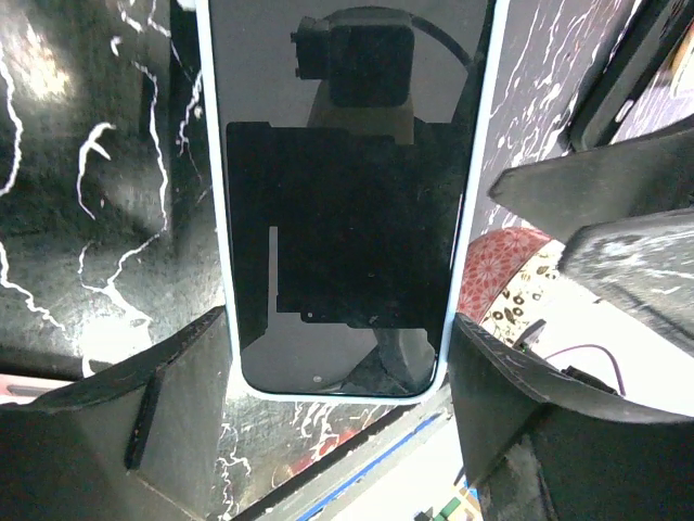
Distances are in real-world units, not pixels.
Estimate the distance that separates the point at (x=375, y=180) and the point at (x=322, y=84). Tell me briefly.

~28 millimetres

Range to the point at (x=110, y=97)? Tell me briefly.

Looks like 107 millimetres.

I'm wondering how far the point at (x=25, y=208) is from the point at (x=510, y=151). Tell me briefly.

Approximately 263 millimetres.

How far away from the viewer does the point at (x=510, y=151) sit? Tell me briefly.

Looks like 279 millimetres.

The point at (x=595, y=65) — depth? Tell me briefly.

It's about 298 millimetres away.

